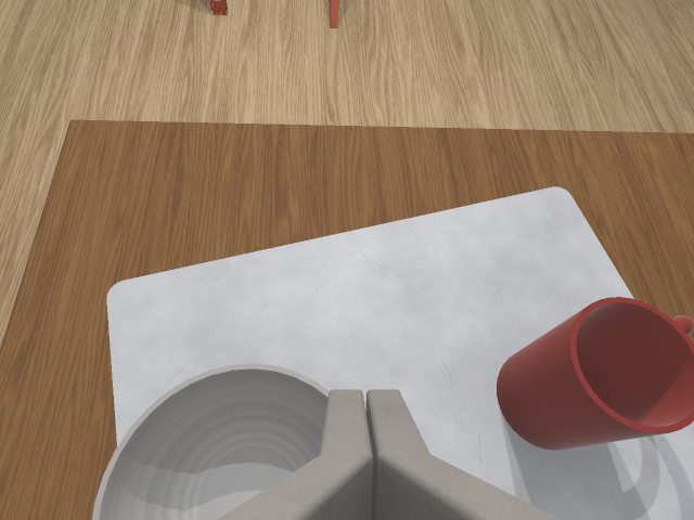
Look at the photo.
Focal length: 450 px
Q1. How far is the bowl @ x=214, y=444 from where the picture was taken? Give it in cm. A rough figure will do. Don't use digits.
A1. Twenty-seven centimetres

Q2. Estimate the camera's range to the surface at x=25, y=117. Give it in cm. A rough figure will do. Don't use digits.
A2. One hundred fifty centimetres

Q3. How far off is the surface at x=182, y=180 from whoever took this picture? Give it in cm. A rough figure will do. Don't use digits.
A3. Thirty-six centimetres

